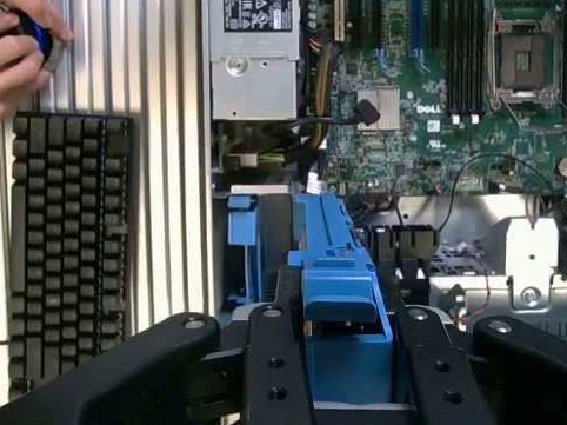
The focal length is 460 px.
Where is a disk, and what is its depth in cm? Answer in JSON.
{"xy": [337, 277], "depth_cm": 11.9}
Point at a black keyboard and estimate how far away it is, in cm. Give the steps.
Position in the image: (69, 241)
Opposite edges: (10, 254), (127, 257)
Span in the image = sqrt((127 - 10)^2 + (257 - 254)^2) = 117 px
Physical span: about 12.2 cm
Distance = focal length * physical span / span in the image = 460 * 12.2 / 117 = 48.0 cm
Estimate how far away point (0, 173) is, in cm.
51.2
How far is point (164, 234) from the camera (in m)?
0.517
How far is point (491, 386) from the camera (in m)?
0.102
